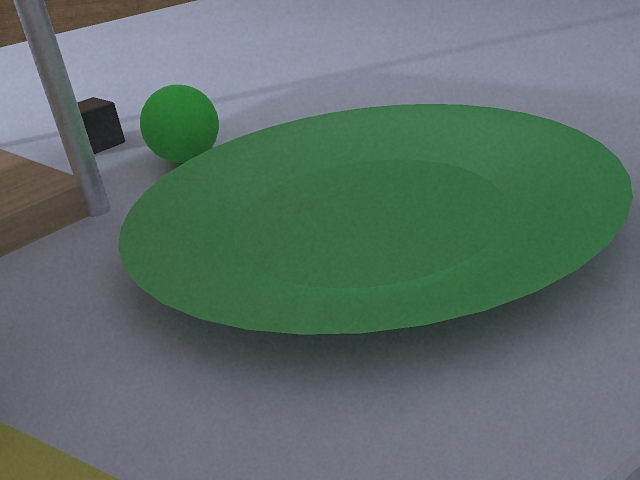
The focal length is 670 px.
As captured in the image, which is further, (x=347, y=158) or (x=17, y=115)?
(x=17, y=115)

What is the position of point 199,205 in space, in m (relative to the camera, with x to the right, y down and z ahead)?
(-0.049, -0.014, 0.273)

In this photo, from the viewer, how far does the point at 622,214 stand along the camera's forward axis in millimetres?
207

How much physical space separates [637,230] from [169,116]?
213 millimetres

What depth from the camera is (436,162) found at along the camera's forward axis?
11.57 inches

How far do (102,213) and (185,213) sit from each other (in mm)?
60

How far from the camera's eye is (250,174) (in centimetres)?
29.8

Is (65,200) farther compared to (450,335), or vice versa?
(65,200)

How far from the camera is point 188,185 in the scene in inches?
11.25

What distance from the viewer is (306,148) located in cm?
31.4

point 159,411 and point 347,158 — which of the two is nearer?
point 159,411

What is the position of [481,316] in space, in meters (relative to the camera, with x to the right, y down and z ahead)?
(0.048, 0.023, 0.199)

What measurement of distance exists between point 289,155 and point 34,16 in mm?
120

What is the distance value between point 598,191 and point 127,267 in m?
0.161

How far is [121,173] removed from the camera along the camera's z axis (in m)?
0.349

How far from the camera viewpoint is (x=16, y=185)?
0.310 m

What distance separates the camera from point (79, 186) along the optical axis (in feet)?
0.978

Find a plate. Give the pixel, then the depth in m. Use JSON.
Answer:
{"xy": [375, 219], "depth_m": 0.255}
